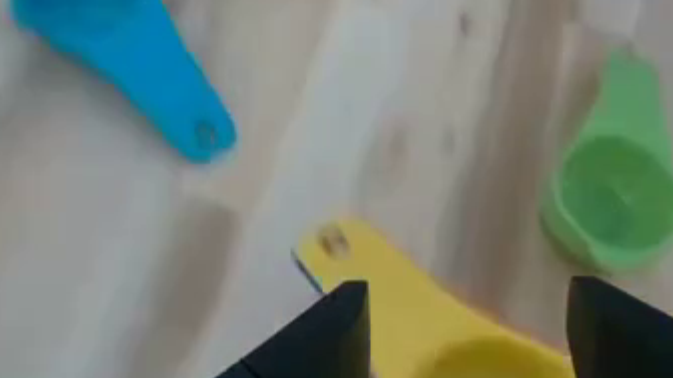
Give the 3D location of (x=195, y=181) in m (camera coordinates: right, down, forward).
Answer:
(-0.067, -0.004, 0.325)

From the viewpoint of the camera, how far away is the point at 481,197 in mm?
335

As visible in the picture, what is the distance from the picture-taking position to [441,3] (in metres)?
0.394

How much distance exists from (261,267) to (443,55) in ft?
0.542

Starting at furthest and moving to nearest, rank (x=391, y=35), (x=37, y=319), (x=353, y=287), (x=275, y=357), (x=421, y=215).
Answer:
(x=391, y=35)
(x=421, y=215)
(x=37, y=319)
(x=353, y=287)
(x=275, y=357)

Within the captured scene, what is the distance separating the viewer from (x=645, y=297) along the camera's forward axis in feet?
1.028

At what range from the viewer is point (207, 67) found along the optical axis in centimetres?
35.6

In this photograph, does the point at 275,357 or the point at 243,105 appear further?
the point at 243,105

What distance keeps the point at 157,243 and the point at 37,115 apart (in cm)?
9.1

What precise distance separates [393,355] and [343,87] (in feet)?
0.565

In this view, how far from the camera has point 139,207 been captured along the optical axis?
1.035 feet

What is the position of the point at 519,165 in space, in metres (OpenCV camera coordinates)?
(0.100, -0.013, 0.346)

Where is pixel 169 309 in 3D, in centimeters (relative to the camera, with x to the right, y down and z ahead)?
(-7.3, 5.3, 29.5)

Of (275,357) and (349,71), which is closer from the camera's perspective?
(275,357)

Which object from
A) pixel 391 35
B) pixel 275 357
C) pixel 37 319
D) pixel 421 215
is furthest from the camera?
pixel 391 35

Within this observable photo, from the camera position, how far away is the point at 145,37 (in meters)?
0.322

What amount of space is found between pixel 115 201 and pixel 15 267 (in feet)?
0.163

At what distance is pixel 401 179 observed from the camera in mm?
335

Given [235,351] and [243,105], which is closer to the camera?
[235,351]

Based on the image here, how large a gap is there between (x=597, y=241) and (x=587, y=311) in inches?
9.48

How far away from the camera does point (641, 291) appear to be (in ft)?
1.031

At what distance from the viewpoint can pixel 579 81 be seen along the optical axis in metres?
0.375

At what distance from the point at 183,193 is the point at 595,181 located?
0.205m
